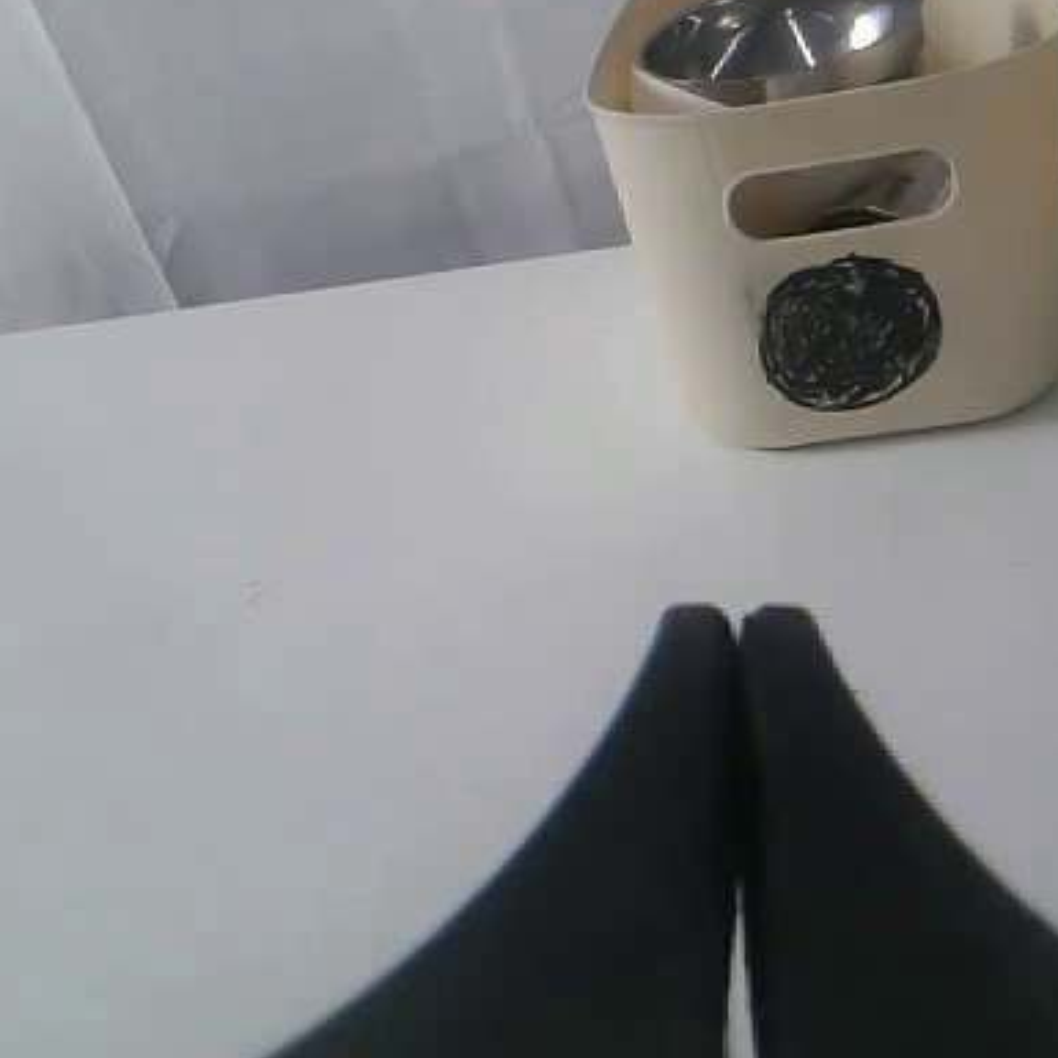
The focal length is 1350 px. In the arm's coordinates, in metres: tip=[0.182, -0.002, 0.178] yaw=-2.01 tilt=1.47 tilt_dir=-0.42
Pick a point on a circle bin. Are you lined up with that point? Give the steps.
Circle bin: at (908, 322)
Going straight down, the gripper lands: below the image
Gap right in the image ≈ 0.048 m
Gap up in the image ≈ 0.344 m
Image right, in the arm's axes = (cos(yaw), sin(yaw)) = (cos(-2.01), sin(-2.01)) = (-0.425, -0.905)
Image up, in the arm's axes = (-sin(yaw), cos(yaw)) = (0.905, -0.425)
Move = gap right · image right + gap up · image up = 0.048 · (-0.425, -0.905) + 0.344 · (0.905, -0.425) = (0.291, -0.190) m
Goal = tip + move = (0.182, -0.002) + (0.291, -0.190) = (0.473, -0.192) m
Distance to move = √(0.291² + (-0.190)²) = 0.348 m
Lined up (within 0.02 m)? 0.348 ≥ 0.02, so no
